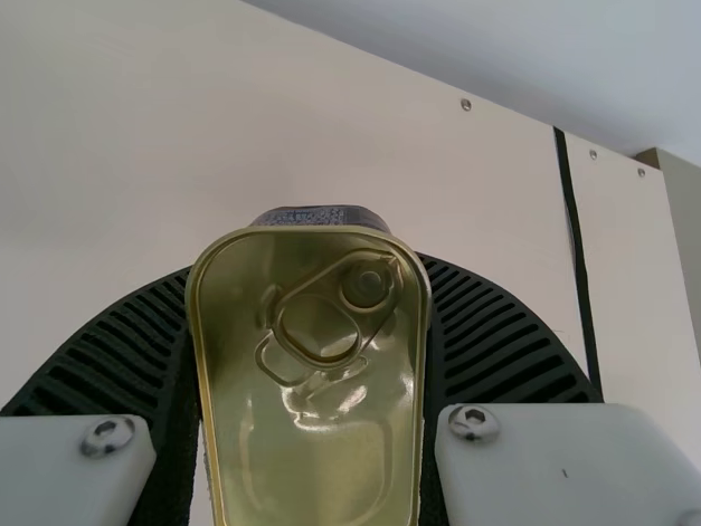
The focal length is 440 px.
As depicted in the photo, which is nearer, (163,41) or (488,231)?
(163,41)

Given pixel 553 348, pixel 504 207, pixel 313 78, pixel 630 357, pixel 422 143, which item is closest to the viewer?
pixel 553 348

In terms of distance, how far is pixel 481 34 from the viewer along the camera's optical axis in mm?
466

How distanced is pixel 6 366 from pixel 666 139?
0.905 m

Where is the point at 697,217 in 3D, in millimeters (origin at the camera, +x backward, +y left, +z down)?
(-786, -631, -84)

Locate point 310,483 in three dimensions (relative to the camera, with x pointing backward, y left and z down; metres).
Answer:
(-0.111, 0.010, 0.056)

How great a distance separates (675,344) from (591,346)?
0.232 meters

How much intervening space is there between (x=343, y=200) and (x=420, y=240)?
8.6 cm

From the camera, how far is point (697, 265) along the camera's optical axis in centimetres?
74.8

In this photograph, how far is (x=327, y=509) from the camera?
0.113 m

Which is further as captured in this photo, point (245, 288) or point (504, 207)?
point (504, 207)

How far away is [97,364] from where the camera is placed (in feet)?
0.280

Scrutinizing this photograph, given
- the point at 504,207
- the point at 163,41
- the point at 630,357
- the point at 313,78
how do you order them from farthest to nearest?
the point at 630,357 → the point at 504,207 → the point at 313,78 → the point at 163,41

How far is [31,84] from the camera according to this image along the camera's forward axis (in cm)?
26.2

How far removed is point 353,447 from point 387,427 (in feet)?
0.033

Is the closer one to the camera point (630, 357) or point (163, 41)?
point (163, 41)

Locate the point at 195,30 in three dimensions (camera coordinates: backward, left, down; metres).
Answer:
(-0.325, 0.118, -0.176)

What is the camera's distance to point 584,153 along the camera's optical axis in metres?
0.594

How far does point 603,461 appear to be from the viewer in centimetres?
6.1

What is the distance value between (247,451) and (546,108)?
2.106 feet

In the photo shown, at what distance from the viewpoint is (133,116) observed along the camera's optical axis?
11.45 inches

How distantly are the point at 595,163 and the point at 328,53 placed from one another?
42.6 cm

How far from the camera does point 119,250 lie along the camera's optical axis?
0.273 metres
